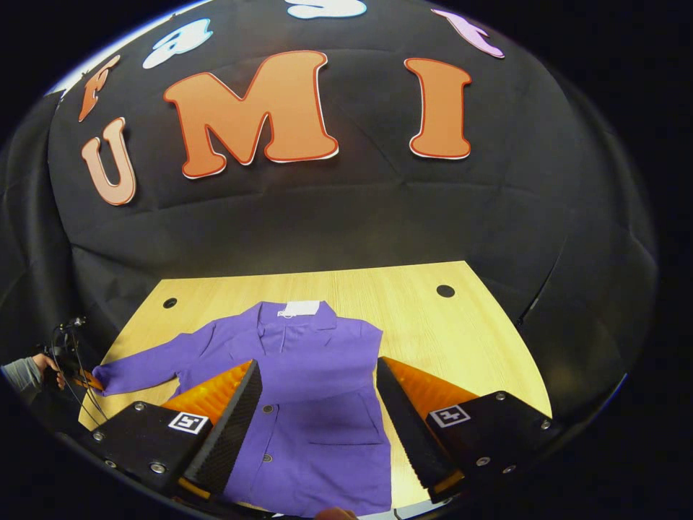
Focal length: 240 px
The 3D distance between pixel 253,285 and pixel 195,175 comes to 41 cm.
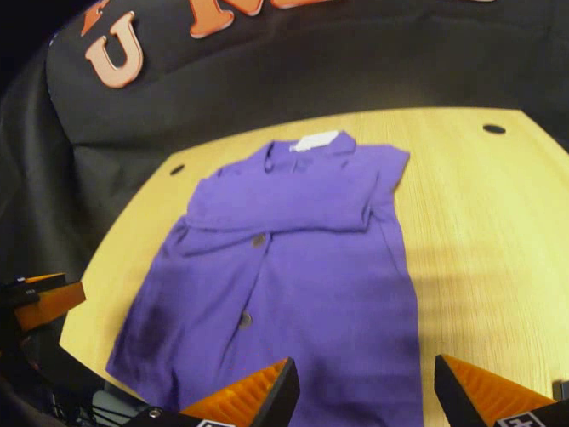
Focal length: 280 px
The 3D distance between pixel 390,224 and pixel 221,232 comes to 25 cm.
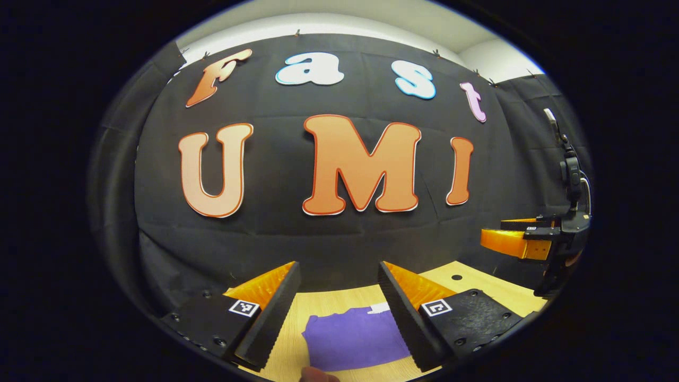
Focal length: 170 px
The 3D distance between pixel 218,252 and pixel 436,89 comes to 111 cm.
